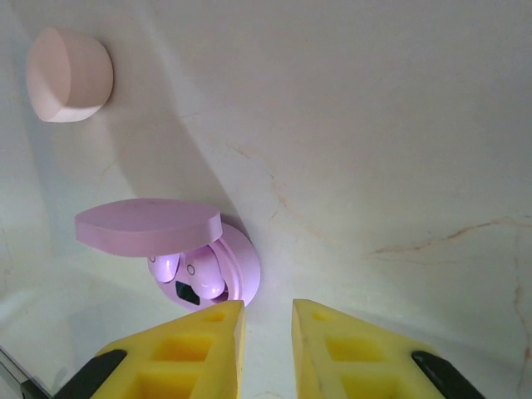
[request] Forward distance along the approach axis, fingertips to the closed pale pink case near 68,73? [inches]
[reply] The closed pale pink case near 68,73: 3.7 in.
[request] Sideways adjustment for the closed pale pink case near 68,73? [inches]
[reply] I'd say 3.8 in left.
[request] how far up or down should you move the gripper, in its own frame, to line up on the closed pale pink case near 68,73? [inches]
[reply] Move the gripper 2.2 in up.
